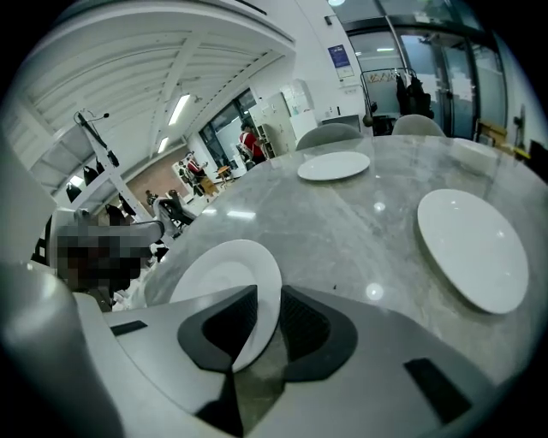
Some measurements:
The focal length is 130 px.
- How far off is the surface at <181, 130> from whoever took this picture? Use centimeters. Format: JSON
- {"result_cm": 357.6}
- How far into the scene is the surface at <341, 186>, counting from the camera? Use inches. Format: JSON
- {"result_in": 7.6}
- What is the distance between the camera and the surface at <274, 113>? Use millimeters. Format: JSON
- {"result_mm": 2246}
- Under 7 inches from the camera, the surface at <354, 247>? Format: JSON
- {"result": true}
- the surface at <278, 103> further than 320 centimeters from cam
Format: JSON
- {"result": false}
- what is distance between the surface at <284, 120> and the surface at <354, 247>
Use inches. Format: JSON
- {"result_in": 119.9}
